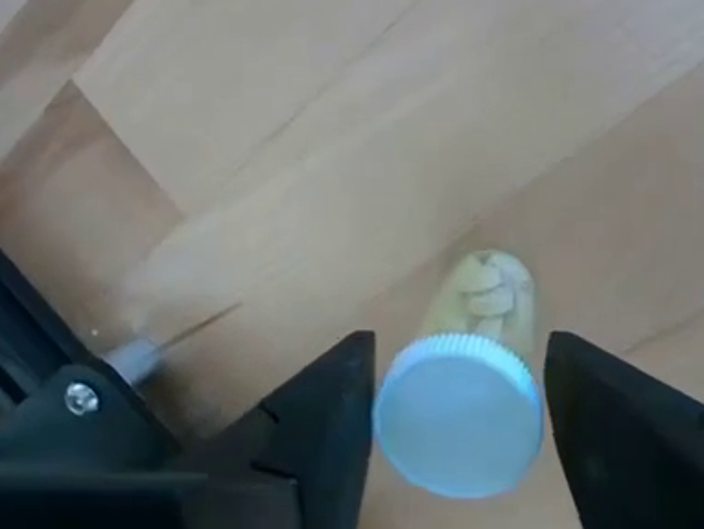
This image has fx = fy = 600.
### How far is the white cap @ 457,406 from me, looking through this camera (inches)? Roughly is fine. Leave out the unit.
3

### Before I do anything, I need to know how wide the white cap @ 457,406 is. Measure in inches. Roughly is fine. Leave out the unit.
1

